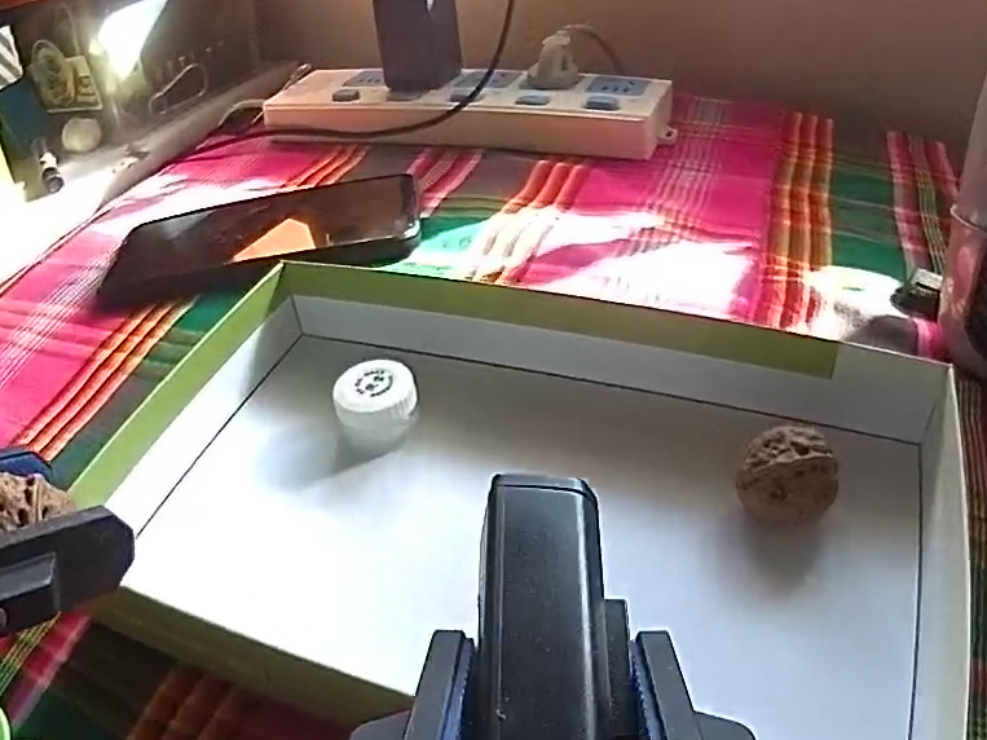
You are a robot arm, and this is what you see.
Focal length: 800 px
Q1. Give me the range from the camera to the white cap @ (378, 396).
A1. about 25 centimeters

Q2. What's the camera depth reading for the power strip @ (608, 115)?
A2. about 40 centimeters

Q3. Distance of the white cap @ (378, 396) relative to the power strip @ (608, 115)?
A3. about 24 centimeters

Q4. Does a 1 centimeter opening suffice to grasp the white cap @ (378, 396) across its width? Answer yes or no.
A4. no

